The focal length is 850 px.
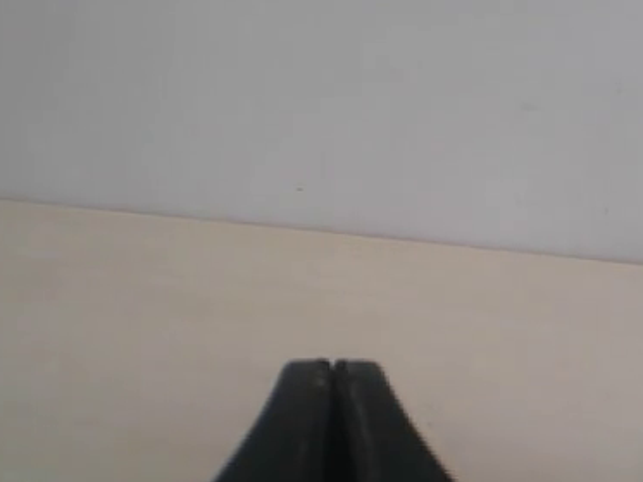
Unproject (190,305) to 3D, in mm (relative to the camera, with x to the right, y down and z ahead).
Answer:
(-88, 43, 577)

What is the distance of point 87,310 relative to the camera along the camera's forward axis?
0.562m

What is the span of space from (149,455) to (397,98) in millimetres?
331

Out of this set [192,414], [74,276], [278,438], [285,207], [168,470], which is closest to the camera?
[278,438]

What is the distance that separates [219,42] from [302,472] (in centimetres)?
57.5

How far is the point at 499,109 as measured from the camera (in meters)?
0.643

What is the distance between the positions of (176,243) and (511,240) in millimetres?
272

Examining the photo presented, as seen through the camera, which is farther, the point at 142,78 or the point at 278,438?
the point at 142,78

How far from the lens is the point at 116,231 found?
668mm

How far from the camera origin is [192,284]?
603mm

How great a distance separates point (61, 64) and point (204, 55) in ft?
0.364

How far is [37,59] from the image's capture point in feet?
2.120

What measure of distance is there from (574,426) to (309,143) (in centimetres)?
29.7

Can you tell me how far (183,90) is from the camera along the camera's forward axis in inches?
25.63

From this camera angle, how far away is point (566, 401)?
514mm

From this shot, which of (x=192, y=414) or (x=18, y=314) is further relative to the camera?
(x=18, y=314)

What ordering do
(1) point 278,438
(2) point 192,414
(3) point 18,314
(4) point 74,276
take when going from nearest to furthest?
1. (1) point 278,438
2. (2) point 192,414
3. (3) point 18,314
4. (4) point 74,276

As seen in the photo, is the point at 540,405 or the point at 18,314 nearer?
the point at 540,405

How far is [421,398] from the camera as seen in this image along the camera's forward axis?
504 mm

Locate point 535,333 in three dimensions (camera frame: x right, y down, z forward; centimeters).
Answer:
(14.5, 6.2, 58.0)

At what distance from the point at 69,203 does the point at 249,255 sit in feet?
0.556

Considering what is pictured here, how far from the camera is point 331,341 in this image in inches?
21.71

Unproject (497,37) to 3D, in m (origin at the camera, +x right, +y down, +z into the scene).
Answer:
(0.129, -0.150, 0.615)
